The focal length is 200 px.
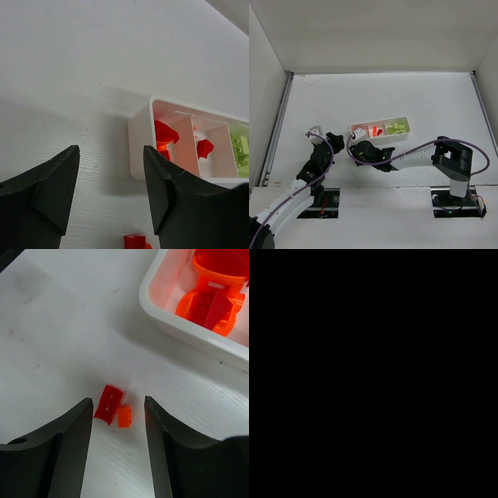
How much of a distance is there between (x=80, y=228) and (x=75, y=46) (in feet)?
0.720

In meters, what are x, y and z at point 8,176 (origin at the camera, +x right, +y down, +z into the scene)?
(-0.107, 0.048, 0.184)

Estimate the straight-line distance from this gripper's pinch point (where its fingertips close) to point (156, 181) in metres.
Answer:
0.052

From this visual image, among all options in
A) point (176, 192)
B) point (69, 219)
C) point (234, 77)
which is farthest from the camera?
point (234, 77)

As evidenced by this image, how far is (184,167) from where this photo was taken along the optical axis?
27.8 centimetres

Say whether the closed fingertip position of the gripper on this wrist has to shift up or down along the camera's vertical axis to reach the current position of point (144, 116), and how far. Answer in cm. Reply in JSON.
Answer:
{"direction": "up", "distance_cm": 2.7}

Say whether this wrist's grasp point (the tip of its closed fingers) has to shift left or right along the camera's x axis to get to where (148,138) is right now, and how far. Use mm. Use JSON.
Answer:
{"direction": "right", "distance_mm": 32}

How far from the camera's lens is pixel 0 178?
7.09 inches

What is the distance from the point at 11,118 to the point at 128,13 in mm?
262

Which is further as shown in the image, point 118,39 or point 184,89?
point 184,89

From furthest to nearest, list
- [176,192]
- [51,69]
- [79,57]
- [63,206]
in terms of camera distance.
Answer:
[79,57], [51,69], [63,206], [176,192]

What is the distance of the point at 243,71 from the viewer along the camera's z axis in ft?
1.699

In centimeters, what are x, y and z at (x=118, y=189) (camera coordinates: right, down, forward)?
(-0.6, 7.7, 23.8)

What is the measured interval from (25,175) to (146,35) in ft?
1.077

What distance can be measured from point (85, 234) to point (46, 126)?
0.120 m

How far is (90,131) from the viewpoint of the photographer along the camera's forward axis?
0.242m

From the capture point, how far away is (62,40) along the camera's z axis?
26.0cm

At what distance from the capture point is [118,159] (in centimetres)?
25.0

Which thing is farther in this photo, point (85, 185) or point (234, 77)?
point (234, 77)

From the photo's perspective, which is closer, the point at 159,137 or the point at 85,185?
the point at 85,185

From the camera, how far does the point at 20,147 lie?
0.645ft

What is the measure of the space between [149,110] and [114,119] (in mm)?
63

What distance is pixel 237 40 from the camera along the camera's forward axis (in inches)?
21.97

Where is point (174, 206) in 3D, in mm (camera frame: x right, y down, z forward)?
(17, 28, 70)

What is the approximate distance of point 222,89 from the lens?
434 mm

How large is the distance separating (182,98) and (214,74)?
141 mm

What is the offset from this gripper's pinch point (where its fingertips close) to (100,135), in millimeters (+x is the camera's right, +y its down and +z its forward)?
(-21, -5, 98)
